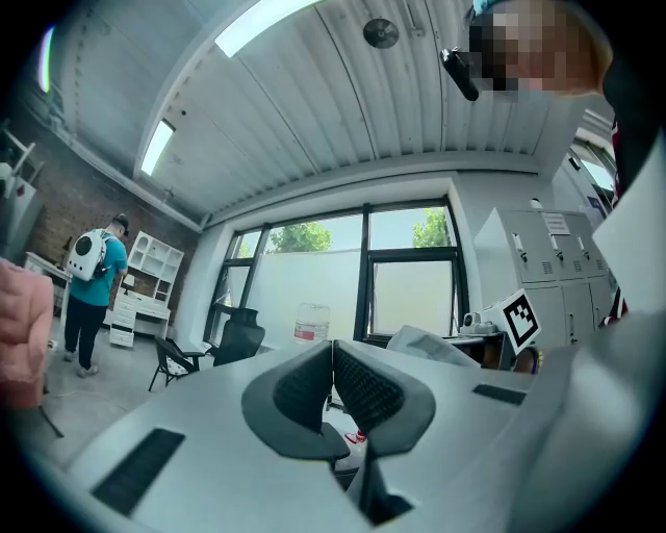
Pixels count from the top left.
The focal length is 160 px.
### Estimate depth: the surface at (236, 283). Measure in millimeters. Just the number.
2665

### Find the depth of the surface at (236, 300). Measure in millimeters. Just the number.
2554

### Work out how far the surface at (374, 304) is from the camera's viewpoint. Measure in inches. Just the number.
65.3

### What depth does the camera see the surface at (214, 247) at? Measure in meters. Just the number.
2.745

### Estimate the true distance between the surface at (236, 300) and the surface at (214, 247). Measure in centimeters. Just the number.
120.5

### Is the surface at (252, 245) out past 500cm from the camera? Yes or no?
No.

